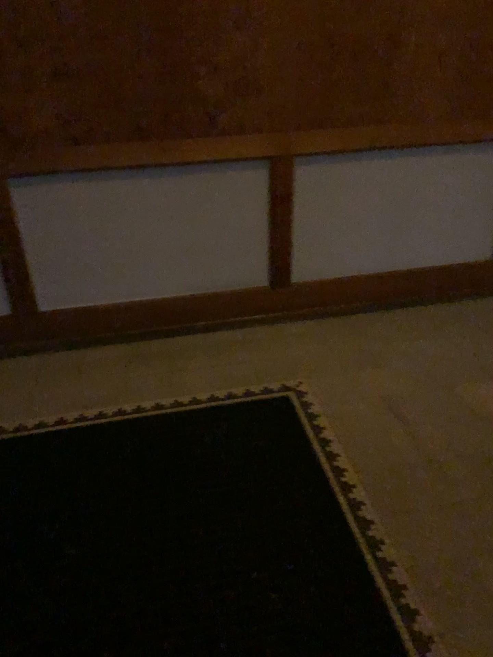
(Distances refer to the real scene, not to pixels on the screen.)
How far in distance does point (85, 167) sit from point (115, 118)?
0.25 m

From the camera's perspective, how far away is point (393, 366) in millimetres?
2559

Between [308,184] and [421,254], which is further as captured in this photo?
[421,254]

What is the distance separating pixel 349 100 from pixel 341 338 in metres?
1.13

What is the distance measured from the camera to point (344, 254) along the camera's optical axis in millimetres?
2871

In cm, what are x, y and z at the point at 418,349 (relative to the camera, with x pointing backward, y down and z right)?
(-269, 14, 85)

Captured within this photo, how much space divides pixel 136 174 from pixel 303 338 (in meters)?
1.13

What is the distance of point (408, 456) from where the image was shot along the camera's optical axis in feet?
6.71

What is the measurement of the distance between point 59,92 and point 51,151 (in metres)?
0.24

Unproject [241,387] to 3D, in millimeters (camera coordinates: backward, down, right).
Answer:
(-2443, 295, -18)

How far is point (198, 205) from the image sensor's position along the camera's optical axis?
2594 mm

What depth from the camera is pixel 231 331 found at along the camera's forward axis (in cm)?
287

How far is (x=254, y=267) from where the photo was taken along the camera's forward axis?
281 cm

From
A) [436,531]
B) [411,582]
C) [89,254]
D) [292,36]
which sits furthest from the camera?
[89,254]

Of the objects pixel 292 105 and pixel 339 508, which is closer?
pixel 339 508

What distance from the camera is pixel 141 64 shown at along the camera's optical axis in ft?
7.31

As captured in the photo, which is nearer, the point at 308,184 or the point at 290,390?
the point at 290,390

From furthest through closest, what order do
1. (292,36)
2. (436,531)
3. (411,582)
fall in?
(292,36), (436,531), (411,582)

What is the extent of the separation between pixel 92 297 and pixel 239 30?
137 centimetres

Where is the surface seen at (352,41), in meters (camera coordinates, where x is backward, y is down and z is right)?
(-2.34, -1.20, 0.45)

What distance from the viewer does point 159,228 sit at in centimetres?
261

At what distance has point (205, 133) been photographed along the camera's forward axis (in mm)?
2414

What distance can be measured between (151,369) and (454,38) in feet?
6.61
